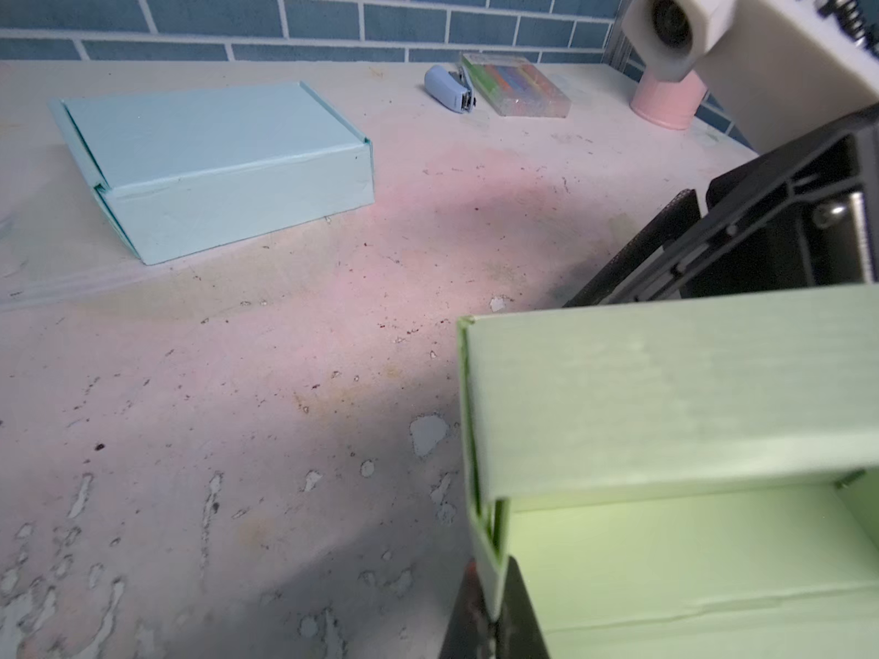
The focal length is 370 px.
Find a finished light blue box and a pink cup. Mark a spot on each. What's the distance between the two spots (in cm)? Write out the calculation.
Finished light blue box: at (208, 168), depth ≈ 21.1 cm
Pink cup: at (666, 104), depth ≈ 51.7 cm
Difference across the image ≈ 46.8 cm
Depth difference = 51.7 - 21.1 = 30.6 cm
Straight-line distance = √(difference across the image² + depth difference²) = √(46.8² + 30.6²) = 55.9 cm
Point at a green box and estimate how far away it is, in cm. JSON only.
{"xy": [710, 417], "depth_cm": 5.7}
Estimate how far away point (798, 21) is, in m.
0.11
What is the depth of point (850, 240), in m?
0.10
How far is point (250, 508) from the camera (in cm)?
15.3
